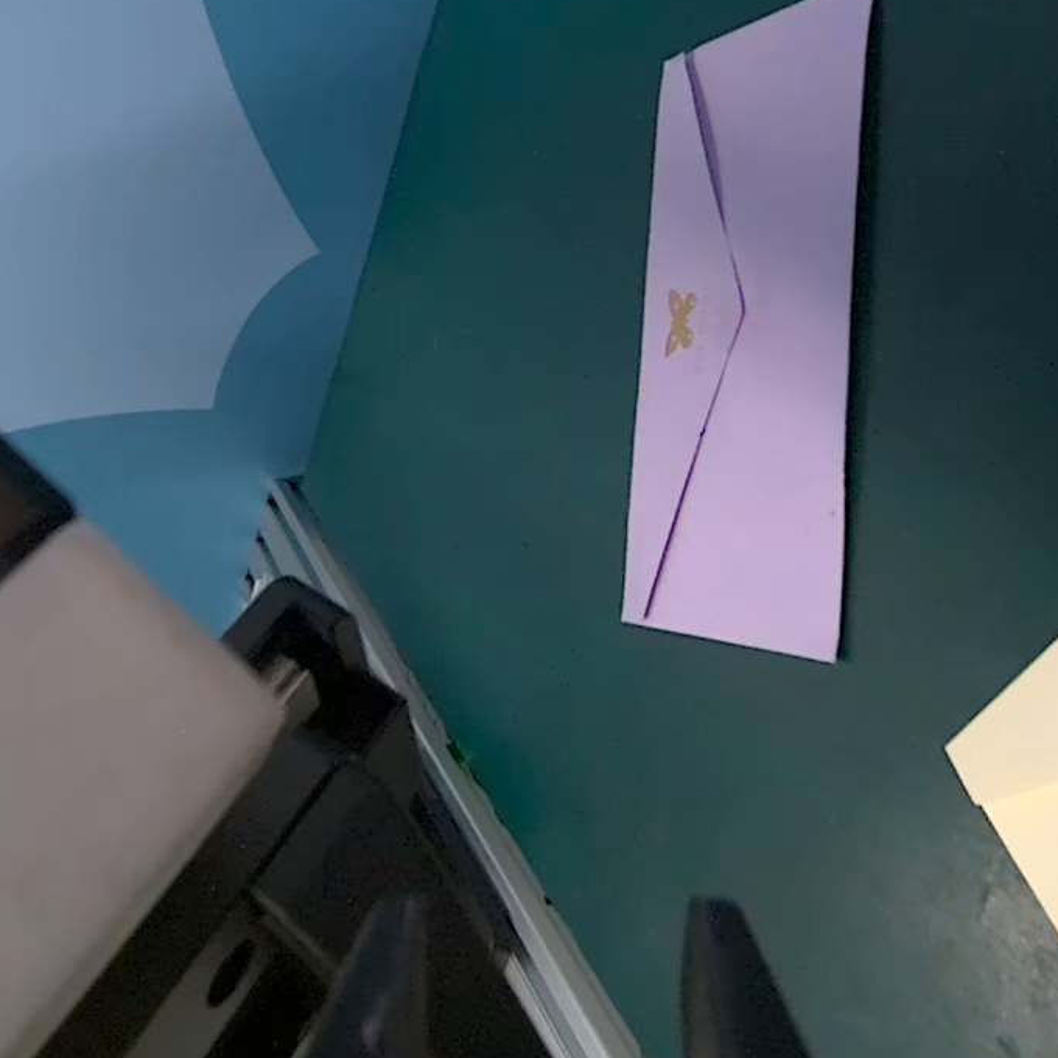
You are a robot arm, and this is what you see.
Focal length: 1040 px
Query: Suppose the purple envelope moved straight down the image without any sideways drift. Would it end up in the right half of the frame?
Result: yes
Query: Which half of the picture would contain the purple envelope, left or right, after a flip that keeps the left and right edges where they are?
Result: right
